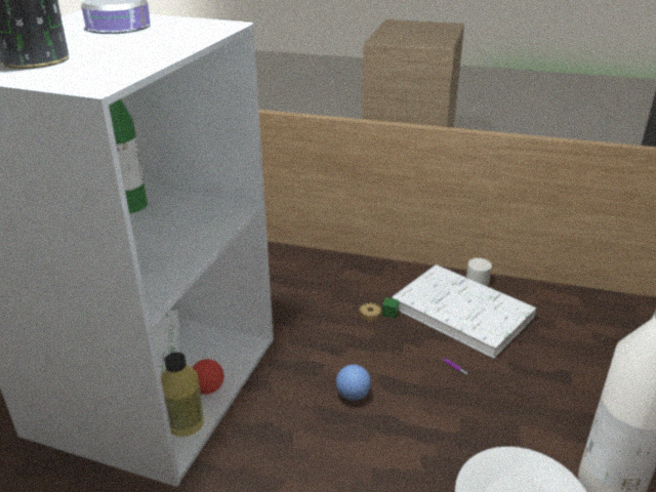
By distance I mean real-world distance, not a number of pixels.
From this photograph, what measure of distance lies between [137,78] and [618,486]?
787 mm

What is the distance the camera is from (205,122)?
0.972 m

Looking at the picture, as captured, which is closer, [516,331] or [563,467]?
[563,467]

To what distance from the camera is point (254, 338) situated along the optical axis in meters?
1.161

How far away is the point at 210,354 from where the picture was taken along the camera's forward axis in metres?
1.126

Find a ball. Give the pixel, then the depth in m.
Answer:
[209,375], 1.010 m

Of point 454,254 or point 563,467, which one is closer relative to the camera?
point 563,467

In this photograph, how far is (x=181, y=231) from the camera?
0.943 meters

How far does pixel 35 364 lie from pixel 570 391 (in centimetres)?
82.8

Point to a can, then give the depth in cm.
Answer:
[115,15], 81.0 cm

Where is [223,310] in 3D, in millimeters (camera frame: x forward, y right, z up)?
(1162, -190, -117)

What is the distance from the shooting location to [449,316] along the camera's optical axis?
1191 millimetres

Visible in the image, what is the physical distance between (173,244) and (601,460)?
0.656 metres

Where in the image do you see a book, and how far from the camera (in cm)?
[464, 310], 120.7 cm

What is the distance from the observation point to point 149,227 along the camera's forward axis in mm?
954

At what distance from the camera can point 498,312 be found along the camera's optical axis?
120.1 centimetres

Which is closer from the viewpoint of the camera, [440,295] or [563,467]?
[563,467]

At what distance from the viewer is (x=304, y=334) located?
3.883 ft

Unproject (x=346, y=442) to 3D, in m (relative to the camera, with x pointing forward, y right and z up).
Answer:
(0.966, 0.029, -0.299)

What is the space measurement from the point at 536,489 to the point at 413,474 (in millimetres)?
171

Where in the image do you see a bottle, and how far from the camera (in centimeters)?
(638, 404), 77.0 centimeters
